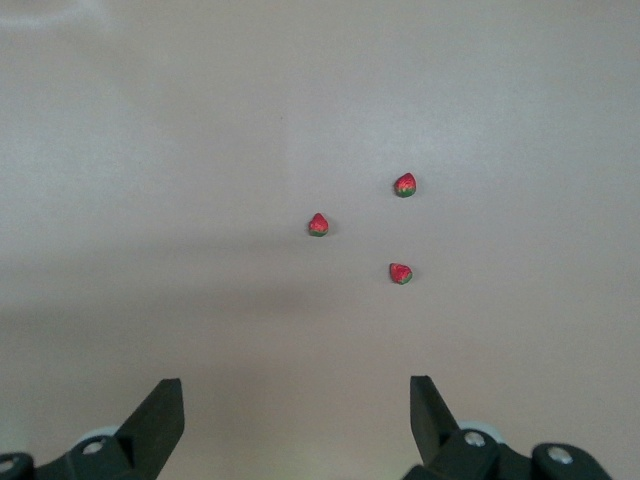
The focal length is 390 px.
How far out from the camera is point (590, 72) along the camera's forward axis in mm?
565

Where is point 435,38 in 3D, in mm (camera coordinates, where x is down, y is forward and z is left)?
(-303, 573, -169)

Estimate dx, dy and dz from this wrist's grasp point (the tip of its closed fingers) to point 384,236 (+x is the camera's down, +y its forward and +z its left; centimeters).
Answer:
(-6.8, 46.6, -11.1)

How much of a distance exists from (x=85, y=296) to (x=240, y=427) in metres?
0.364

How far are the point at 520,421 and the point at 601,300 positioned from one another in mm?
244

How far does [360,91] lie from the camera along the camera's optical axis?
1.949 feet

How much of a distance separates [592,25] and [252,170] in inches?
21.47

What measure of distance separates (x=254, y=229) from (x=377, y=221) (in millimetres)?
202

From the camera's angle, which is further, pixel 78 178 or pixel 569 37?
pixel 78 178

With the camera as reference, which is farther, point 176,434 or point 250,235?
point 250,235

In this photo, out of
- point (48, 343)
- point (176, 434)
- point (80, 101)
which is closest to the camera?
point (176, 434)

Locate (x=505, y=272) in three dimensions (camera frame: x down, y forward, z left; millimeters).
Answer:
(50, 623, -296)

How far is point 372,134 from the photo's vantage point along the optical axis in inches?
23.77

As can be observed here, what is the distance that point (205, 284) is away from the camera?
0.662 metres

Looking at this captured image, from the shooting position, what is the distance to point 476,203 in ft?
2.002

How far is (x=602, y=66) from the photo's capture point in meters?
0.563

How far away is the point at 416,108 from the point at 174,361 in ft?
1.944

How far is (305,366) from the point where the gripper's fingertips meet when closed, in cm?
53.2

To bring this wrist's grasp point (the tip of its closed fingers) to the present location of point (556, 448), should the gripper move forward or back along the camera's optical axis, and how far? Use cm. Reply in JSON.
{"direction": "back", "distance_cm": 6.6}

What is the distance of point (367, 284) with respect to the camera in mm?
644

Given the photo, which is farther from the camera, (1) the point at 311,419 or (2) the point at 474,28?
(1) the point at 311,419

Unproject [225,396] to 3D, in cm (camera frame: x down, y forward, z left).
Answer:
(27.8, 69.1, 17.4)

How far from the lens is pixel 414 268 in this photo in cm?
63.4

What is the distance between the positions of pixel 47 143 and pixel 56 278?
23.4 cm

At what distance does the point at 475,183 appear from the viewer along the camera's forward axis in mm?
605

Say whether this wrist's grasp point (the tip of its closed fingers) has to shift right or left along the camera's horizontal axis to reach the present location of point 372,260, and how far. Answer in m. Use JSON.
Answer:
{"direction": "right", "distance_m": 0.093}

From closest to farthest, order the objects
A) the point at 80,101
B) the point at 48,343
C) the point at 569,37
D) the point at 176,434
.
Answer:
the point at 176,434
the point at 569,37
the point at 80,101
the point at 48,343
